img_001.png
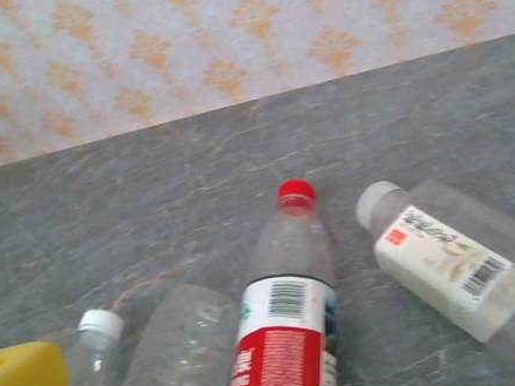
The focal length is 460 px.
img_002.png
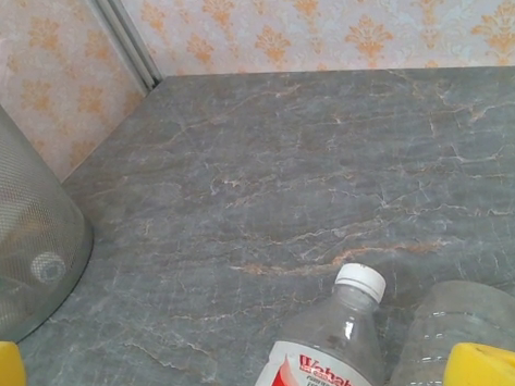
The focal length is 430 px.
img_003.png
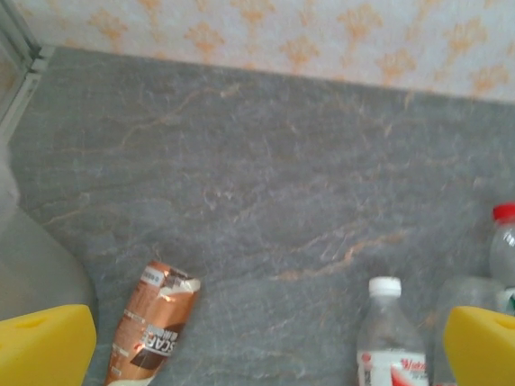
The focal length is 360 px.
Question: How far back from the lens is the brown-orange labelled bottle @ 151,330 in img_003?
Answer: The brown-orange labelled bottle @ 151,330 in img_003 sits about 32.2 cm away.

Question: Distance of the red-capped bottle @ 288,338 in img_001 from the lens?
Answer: Close to 27.3 cm.

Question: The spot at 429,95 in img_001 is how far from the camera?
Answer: Approximately 45.0 cm.

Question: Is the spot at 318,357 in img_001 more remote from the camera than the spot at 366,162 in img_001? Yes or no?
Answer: no

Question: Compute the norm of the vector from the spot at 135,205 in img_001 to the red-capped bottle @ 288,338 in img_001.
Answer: Close to 31.4 cm.

